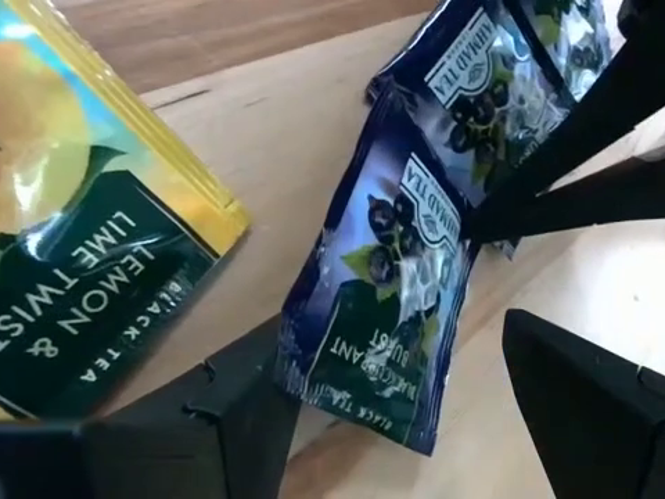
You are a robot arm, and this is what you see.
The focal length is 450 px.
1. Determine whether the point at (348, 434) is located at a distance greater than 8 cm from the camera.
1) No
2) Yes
2
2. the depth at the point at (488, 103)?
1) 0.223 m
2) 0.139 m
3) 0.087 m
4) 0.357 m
2
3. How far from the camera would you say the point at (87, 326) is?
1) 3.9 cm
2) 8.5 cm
2
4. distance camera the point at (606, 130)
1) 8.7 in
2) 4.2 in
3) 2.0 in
2
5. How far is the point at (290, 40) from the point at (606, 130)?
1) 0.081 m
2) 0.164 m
1
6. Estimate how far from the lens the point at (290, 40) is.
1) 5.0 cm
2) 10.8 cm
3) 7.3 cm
2
